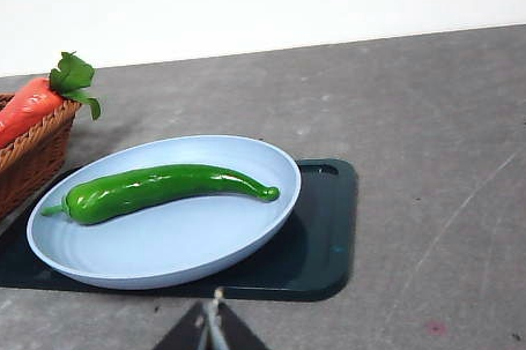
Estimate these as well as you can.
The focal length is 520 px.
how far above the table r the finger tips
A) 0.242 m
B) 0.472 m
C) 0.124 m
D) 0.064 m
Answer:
C) 0.124 m
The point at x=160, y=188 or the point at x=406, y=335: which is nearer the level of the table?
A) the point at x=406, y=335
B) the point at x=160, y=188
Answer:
A) the point at x=406, y=335
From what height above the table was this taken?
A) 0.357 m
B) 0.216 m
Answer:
B) 0.216 m
